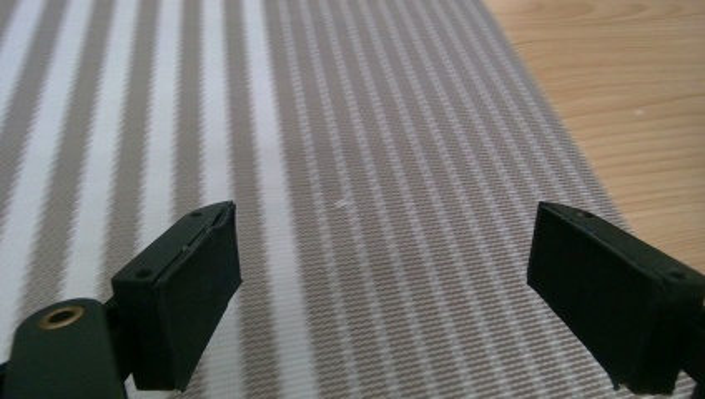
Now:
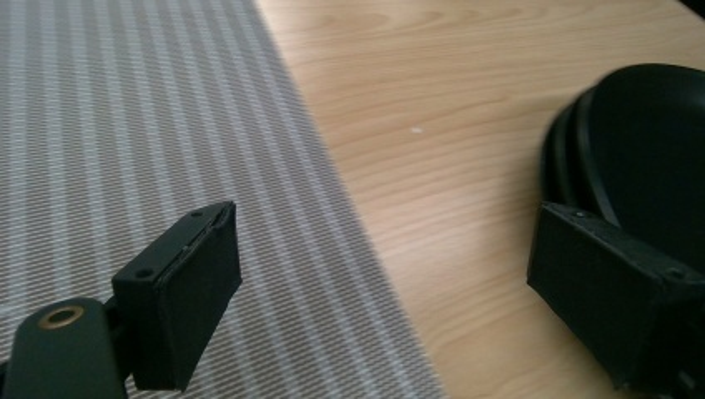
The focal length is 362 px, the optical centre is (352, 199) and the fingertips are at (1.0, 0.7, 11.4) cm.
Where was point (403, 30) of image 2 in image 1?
[610, 20]
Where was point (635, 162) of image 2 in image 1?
out of view
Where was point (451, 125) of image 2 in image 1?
[671, 111]
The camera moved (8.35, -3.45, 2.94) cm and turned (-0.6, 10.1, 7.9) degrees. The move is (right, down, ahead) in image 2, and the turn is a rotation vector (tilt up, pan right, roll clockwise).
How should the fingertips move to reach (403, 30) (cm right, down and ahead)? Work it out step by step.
Match in image 1: (610, 20)
Lens distortion: small
Corrected for the turn = (610, 20) rotated by (0.6, -10.1, -7.9) degrees = (501, 6)
Shift in x = 501 - 403 = 98 px
Pixels from centre = 501 - 352 = 149 px
Depth = (focal length * move right - pixels from centre * move ahead) / shift = (362 * 8.35 - 149 * 2.94) / 98 = (3022.7 - 438.06) / 98 = 2584.64 / 98 = 26.4 cm
Right of the camera = (x - centre x) * depth / focal length = (403 - 352) * 26.4 / 362 = 3.7 cm
Down from the camera = (y - centre y) * depth / focal length = (30 - 199) * 26.4 / 362 = -12.3 cm
From the fingertips = (right, down, depth) - fingertips = (3.7, -12.3, 26.4) - (1.0, 0.7, 11.4) = (2.7, -13.0, 15.0) cm
Between the fingers? no
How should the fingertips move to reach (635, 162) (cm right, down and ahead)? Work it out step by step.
Match in image 1: out of view, so can't triangulate
Depth ~ 19.3 cm
Right of the camera ~ 15.3 cm
Down from the camera ~ -2.0 cm
From the fingertips = (right, down, depth) - fingertips = (15.3, -2.0, 19.3) - (1.0, 0.7, 11.4) = (14.3, -2.7, 7.9) cm
Between the fingers? no
